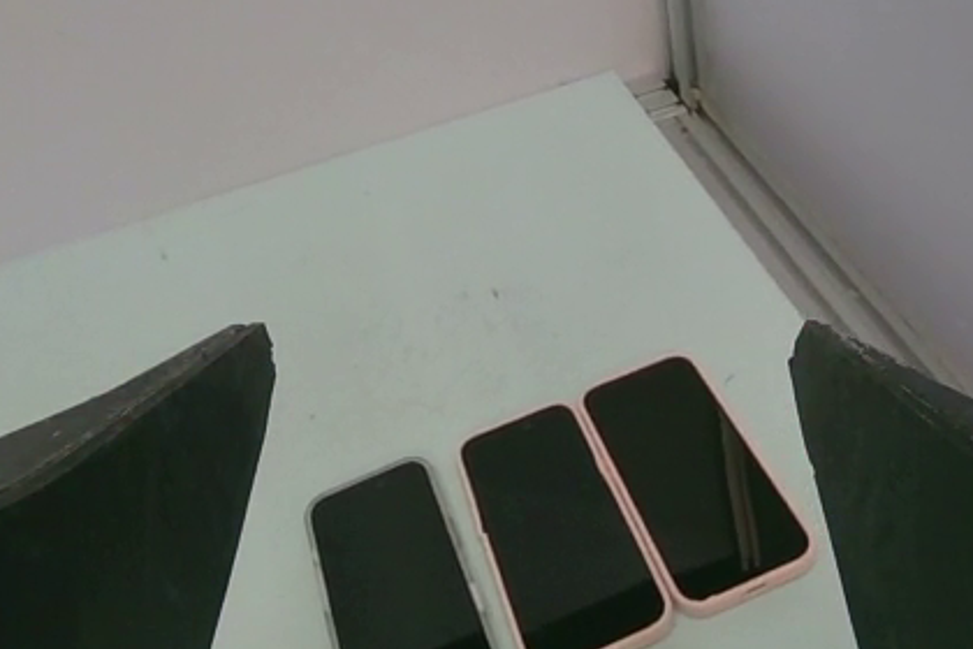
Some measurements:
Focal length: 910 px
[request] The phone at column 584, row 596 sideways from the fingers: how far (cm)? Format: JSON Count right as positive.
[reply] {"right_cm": 2.4}
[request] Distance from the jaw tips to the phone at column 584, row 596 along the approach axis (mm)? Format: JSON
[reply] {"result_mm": 61}
